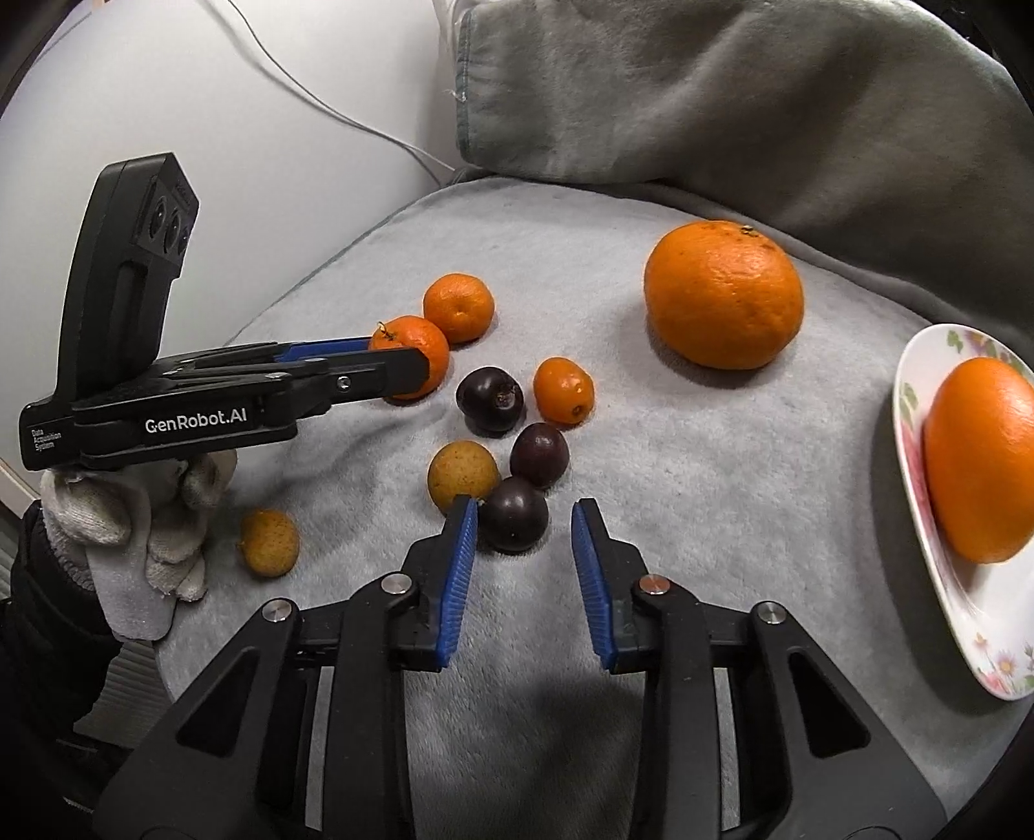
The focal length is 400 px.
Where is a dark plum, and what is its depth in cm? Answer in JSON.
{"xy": [513, 513], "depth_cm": 12.3}
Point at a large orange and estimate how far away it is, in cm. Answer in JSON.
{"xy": [723, 294], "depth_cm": 12.7}
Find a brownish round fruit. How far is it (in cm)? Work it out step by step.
Location: (463, 475)
Endpoints: (427, 487), (493, 458)
Span in the image = sqrt((493 - 427)^2 + (487 - 458)^2) = 72 px
Actual span: about 2.6 cm
Distance = focal length * actual span / span in the image = 400 * 2.6 / 72 = 14.4 cm
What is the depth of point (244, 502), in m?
0.16
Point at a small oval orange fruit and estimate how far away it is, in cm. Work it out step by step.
Location: (564, 391)
Endpoints: (554, 357), (574, 427)
Span in the image = sqrt((574 - 554)^2 + (427 - 357)^2) = 73 px
Actual span: about 2.9 cm
Distance = focal length * actual span / span in the image = 400 * 2.9 / 73 = 15.9 cm
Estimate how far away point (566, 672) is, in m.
0.10
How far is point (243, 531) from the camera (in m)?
0.13
